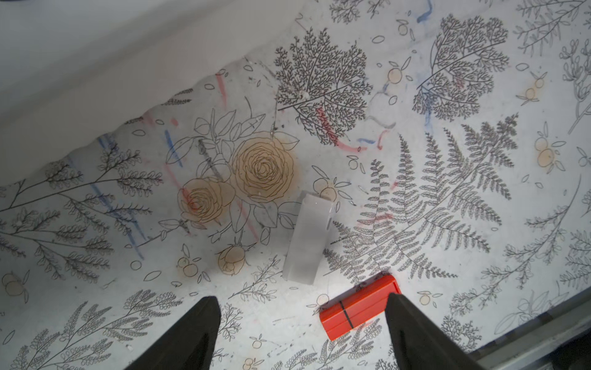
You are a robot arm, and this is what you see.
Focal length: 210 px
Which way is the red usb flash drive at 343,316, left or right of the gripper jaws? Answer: Right.
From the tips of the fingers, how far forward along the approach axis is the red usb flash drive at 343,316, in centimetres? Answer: 2.0 cm.
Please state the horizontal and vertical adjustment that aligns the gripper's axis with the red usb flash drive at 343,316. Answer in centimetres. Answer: 2.9 cm right; 4.1 cm down.
